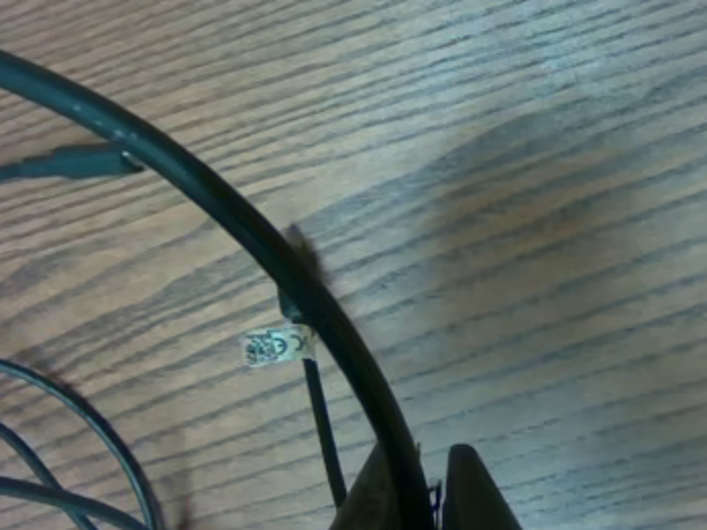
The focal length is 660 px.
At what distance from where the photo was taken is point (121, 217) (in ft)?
0.71

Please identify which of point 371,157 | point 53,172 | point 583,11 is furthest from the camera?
point 53,172

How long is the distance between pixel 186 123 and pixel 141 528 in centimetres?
13.3

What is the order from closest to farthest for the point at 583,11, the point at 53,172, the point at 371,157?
the point at 583,11, the point at 371,157, the point at 53,172

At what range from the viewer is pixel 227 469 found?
0.730 feet

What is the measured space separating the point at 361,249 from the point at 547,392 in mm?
69

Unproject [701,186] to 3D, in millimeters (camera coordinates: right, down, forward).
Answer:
(96, -21, 170)

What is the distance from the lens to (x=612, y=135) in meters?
0.17

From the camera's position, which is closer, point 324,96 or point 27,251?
point 324,96

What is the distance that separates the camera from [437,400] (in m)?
0.20

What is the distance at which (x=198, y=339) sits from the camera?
21.7 cm

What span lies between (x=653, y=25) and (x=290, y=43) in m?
0.10

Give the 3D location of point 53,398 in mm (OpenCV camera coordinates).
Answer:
(-98, 44, 234)

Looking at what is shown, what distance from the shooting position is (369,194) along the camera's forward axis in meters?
0.20

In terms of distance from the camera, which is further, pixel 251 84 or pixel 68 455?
pixel 68 455

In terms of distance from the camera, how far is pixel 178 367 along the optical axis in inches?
8.69

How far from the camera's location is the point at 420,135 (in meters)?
0.19

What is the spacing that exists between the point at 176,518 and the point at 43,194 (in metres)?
0.11

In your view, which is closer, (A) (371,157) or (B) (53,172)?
(A) (371,157)

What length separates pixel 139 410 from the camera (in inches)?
8.93

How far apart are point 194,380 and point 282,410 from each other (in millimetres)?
30

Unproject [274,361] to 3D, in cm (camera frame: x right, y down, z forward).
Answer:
(-2.4, 3.0, 21.2)

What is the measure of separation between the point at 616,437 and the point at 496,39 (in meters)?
0.12
